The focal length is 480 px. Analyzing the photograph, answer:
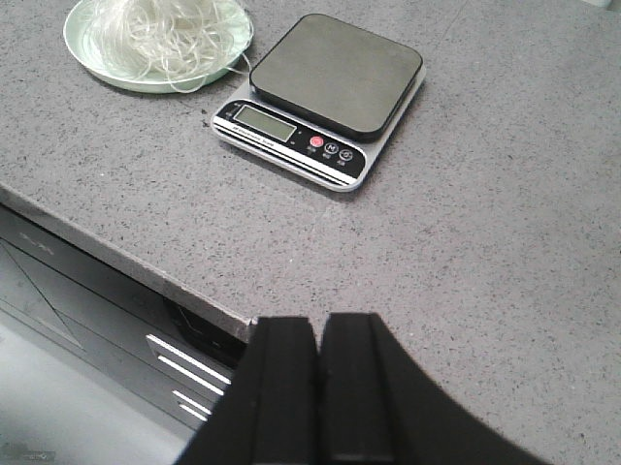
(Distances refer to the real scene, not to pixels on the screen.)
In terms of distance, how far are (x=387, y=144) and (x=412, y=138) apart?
0.029 m

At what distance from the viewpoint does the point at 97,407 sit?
109.1 cm

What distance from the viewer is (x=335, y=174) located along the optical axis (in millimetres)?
409

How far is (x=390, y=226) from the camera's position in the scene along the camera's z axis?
41.1cm

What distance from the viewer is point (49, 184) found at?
0.396m

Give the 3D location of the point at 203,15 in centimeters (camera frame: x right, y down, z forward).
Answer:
(-10.2, -20.1, 46.9)

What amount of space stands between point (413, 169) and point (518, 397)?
0.700 feet

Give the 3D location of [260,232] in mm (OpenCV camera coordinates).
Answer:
(-39, 10, 393)

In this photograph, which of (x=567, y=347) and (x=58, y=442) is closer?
(x=567, y=347)

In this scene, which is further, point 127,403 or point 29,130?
point 127,403

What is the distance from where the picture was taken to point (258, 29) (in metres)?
0.551

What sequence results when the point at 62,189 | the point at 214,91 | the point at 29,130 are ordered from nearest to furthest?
the point at 62,189
the point at 29,130
the point at 214,91

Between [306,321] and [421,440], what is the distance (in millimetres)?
42

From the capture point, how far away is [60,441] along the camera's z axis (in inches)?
41.12

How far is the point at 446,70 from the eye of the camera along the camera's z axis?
1.791ft

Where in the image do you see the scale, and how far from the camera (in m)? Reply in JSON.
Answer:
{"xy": [325, 92], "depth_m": 0.447}

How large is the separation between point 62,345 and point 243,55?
2.987ft

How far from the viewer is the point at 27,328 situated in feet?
3.791
